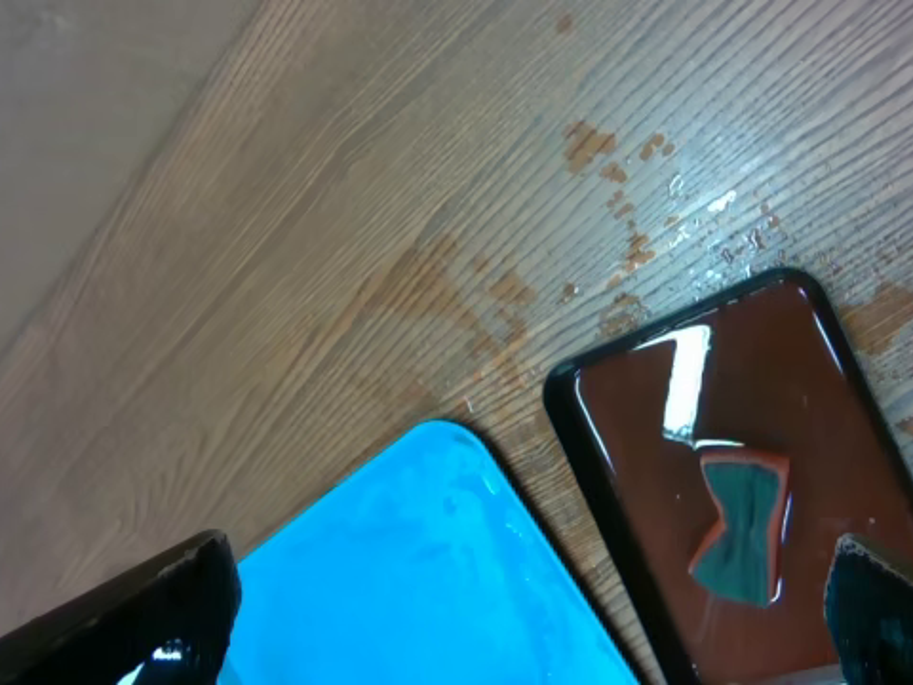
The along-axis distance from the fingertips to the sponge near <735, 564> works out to 24 cm.
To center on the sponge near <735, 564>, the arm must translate right.
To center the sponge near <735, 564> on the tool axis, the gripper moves 14 cm right and 24 cm down.
